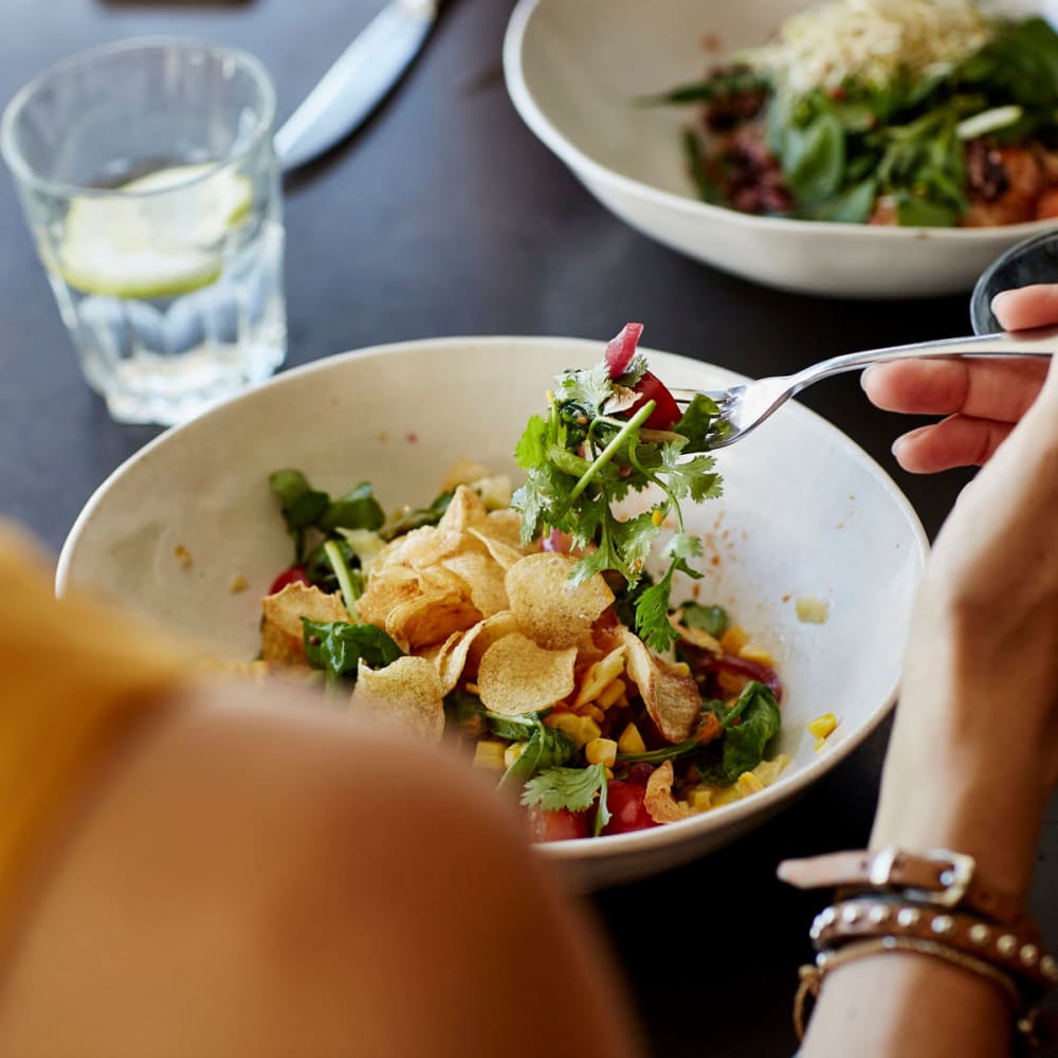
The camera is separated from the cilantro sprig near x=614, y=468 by 19.4 in.
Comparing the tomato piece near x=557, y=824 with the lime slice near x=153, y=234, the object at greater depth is the lime slice.
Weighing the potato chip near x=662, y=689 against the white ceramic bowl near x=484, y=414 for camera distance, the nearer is the potato chip.
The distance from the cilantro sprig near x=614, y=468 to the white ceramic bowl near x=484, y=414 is 4.0 in.
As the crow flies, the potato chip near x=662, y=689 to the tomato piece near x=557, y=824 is 1.8 in.
